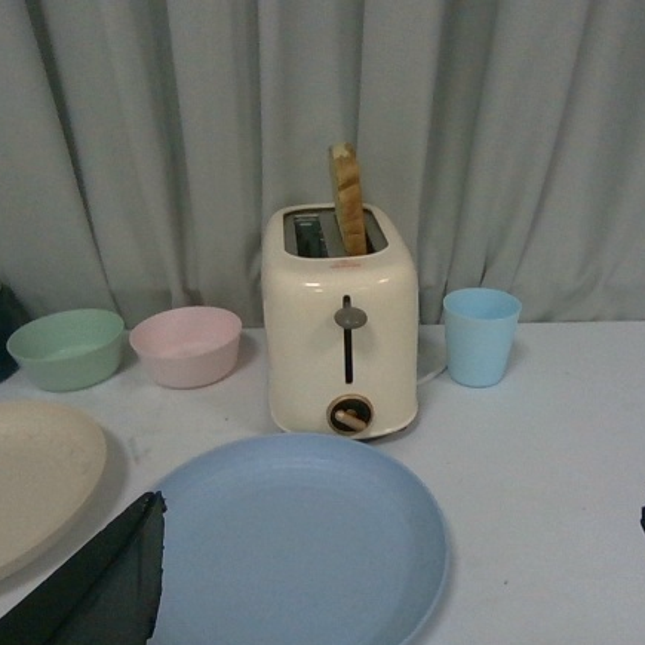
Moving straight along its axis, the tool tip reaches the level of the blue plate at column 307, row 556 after 21.4 cm.
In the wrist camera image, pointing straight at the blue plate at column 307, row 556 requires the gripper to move down.
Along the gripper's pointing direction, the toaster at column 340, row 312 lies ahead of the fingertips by 32.8 cm.
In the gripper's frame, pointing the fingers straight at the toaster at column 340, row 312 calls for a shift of 0.4 cm to the left and 12.0 cm down.
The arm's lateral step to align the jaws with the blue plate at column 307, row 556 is 2.6 cm to the left.
